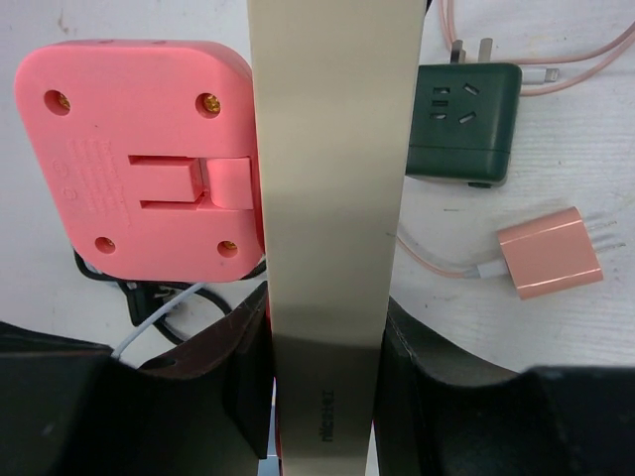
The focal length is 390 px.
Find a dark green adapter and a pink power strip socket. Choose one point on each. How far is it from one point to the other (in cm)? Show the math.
Dark green adapter: pixel (466, 103), depth ≈ 19.1 cm
Pink power strip socket: pixel (142, 126), depth ≈ 9.0 cm
Offset in the image plane ≈ 12.0 cm
Depth offset = 19.1 - 9.0 = 10.1 cm
Distance = √(offset in the image plane² + depth offset²) = √(12.0² + 10.1²) = 15.7 cm
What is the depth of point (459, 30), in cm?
24.2
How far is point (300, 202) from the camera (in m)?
0.081
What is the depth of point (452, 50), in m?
0.239
